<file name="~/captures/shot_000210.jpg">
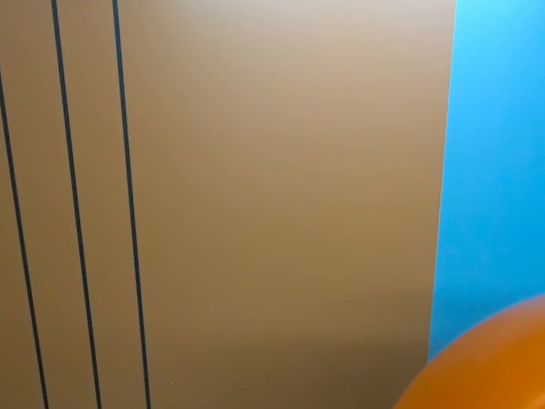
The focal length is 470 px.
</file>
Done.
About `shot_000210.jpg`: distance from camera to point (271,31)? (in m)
Approx. 0.301 metres.
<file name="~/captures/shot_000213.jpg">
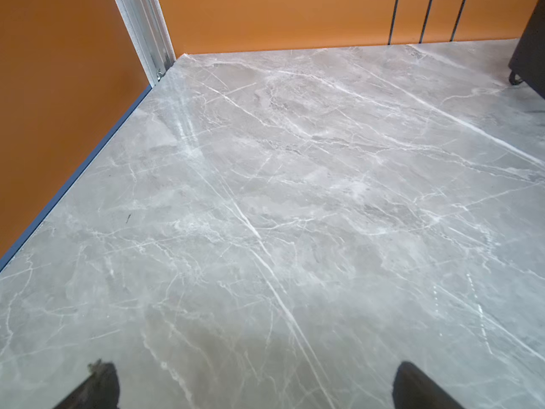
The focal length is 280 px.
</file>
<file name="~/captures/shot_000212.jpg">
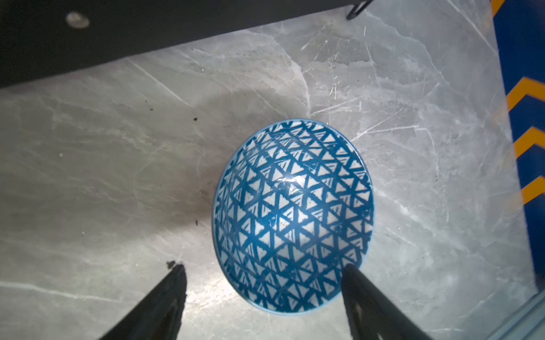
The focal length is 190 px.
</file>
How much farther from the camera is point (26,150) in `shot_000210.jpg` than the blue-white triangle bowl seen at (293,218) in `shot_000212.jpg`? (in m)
0.156 metres.
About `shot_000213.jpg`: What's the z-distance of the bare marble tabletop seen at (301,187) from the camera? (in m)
Approx. 0.224 metres.
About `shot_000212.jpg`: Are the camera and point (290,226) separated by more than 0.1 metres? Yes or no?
Yes.
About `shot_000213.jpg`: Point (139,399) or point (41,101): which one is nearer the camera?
Point (139,399).
